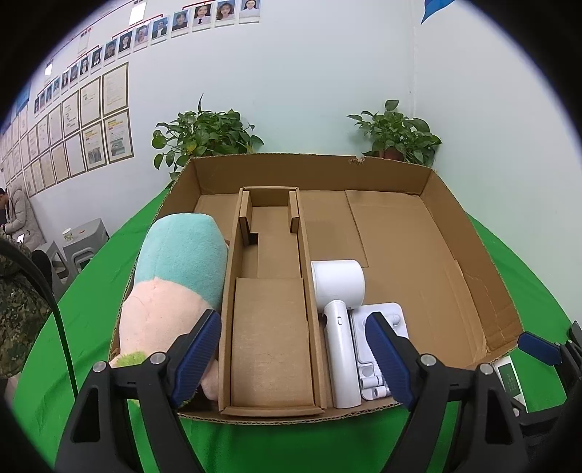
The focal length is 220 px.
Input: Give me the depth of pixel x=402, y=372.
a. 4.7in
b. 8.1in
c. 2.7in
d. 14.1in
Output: c. 2.7in
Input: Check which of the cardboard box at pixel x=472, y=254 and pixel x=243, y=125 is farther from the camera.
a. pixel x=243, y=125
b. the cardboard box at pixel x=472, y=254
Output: a. pixel x=243, y=125
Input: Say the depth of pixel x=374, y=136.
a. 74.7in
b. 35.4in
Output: b. 35.4in
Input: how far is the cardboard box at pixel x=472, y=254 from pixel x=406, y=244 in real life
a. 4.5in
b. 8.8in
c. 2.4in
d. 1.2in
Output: a. 4.5in
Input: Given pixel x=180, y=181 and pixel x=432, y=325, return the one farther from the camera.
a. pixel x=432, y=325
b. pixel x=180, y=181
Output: b. pixel x=180, y=181
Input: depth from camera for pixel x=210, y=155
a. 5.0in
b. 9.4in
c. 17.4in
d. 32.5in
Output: d. 32.5in
